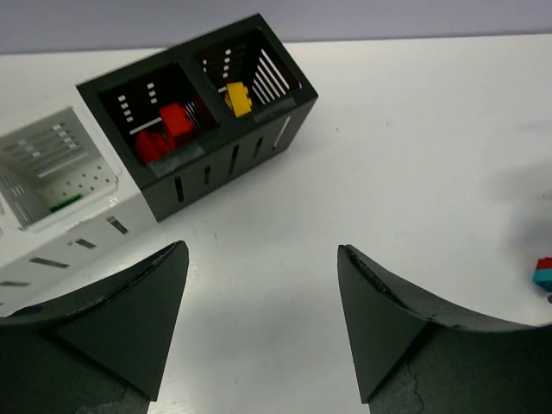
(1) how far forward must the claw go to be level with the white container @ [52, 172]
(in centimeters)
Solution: Approximately 16.0 centimeters.
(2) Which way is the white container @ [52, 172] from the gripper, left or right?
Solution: The white container @ [52, 172]? left.
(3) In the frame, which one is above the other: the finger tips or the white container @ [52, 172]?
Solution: In the frame, the white container @ [52, 172] is above the finger tips.
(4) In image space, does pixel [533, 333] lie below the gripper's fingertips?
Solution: Yes.
